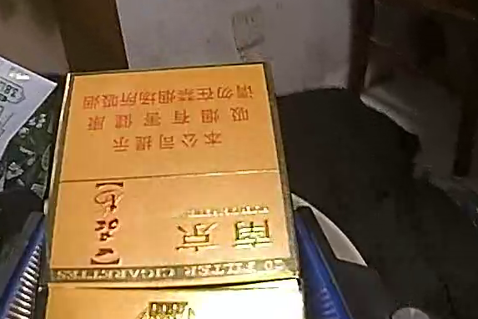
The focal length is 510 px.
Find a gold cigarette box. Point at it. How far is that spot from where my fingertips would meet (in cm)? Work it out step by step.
Where the fingertips would meet: pixel (178, 240), depth ≈ 12.9 cm
Gold cigarette box: pixel (170, 296), depth ≈ 9.3 cm
Forward = object depth - fingertip depth = 9.3 - 12.9 = -3.6 cm
Right of the fingertips ≈ -0.2 cm
Down from the fingertips ≈ 0.1 cm
Distance = sqrt(forward^2 + right^2 + down^2) = sqrt((-3.6)^2 + (-0.2)^2 + 0.1^2) = 3.6 cm
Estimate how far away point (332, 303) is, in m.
0.082
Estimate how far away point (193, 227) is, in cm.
10.1
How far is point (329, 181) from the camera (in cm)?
89.5
